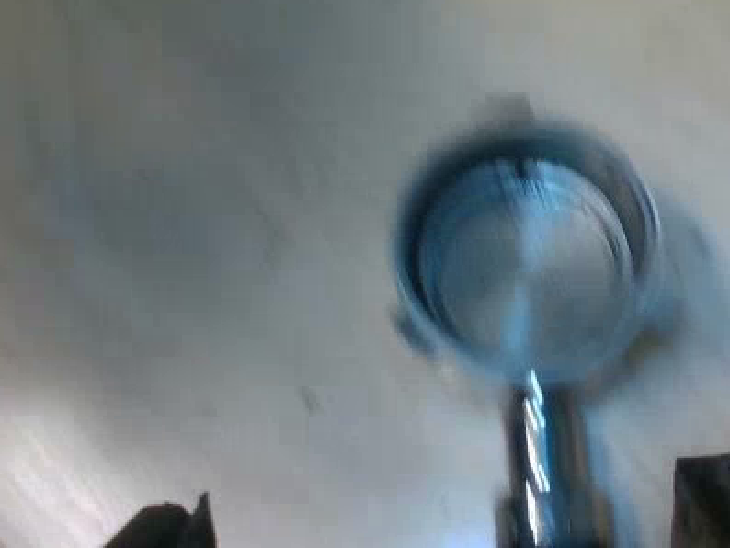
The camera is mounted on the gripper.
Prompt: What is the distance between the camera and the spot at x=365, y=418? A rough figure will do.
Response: The depth of the spot at x=365, y=418 is 282 millimeters.

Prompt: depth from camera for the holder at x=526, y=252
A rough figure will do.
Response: The holder at x=526, y=252 appears at a camera distance of 284 millimeters.

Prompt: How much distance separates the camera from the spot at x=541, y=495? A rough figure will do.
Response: As far as I can tell, the spot at x=541, y=495 is 251 millimeters from the camera.

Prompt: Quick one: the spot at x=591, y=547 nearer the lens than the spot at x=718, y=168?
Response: Yes.

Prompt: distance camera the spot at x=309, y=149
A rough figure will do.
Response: The camera is separated from the spot at x=309, y=149 by 304 millimeters.

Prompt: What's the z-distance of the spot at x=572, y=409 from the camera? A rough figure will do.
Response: Relative to the camera, the spot at x=572, y=409 sits at a depth of 272 millimeters.

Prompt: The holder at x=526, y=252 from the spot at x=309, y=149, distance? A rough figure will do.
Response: Straight-line distance, the holder at x=526, y=252 to the spot at x=309, y=149: 66 millimeters.

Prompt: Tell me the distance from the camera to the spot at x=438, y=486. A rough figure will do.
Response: The distance from the camera to the spot at x=438, y=486 is 275 millimeters.

